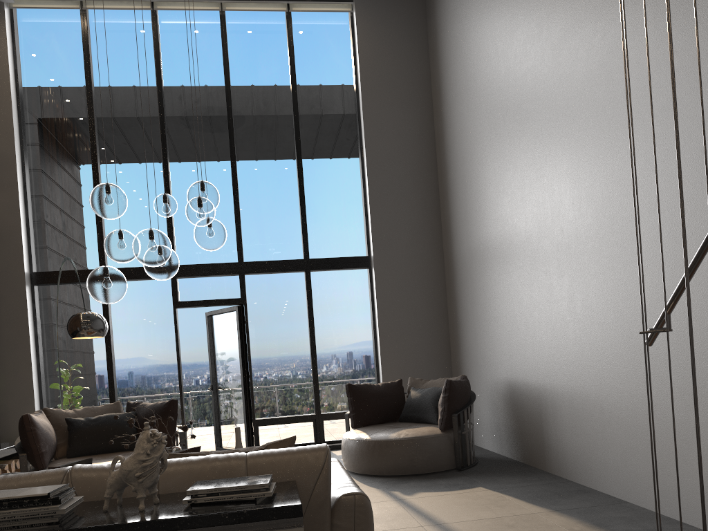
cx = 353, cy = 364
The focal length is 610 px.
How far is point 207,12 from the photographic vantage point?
25.9ft

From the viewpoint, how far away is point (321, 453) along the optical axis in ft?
7.74

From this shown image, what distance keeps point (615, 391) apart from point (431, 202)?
14.7ft

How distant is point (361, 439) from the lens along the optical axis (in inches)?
234

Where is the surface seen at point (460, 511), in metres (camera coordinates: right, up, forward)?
(0.77, -1.06, 4.35)

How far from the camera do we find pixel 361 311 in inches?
322

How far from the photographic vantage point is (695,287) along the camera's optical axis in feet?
11.4

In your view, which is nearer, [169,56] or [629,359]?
[629,359]

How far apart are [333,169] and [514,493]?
5173 millimetres

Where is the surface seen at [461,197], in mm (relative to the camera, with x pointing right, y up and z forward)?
(1282, 1987, 7216)

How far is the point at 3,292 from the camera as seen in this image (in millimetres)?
7271

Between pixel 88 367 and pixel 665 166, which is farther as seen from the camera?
pixel 88 367

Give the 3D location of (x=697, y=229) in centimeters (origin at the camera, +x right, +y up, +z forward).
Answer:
(194, 75, 340)

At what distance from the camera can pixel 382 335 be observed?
794 centimetres

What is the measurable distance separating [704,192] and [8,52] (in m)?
7.81

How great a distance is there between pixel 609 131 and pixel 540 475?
2856mm

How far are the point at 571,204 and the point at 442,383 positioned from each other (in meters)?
2.58

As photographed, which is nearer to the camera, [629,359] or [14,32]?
[629,359]

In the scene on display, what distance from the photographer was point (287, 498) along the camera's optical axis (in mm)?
1999

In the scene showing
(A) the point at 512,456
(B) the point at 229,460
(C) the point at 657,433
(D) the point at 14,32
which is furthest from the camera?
(D) the point at 14,32

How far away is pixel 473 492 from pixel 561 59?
3480 mm

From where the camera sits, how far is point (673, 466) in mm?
3766

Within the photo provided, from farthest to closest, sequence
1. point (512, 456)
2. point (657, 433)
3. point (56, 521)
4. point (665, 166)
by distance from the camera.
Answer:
point (512, 456) → point (657, 433) → point (665, 166) → point (56, 521)
